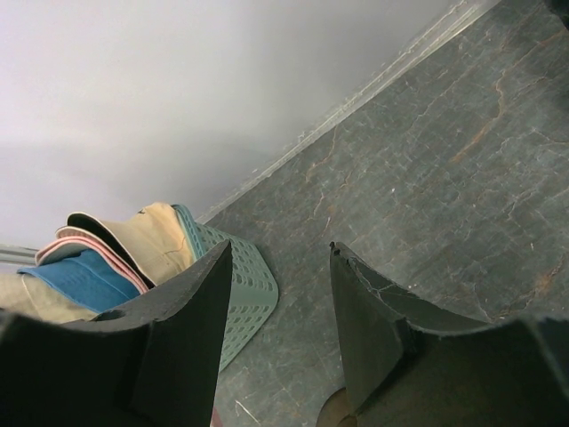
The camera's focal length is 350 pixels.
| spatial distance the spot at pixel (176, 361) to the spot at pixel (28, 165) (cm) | 63 |
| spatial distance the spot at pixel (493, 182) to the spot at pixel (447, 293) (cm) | 14 |
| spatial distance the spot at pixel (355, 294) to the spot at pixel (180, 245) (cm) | 42 |
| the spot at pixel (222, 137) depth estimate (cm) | 57 |
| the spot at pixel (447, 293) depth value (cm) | 40 |
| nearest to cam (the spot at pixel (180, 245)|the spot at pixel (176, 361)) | spot at pixel (176, 361) |
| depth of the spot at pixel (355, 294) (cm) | 10 |
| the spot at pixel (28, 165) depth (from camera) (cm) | 56 |
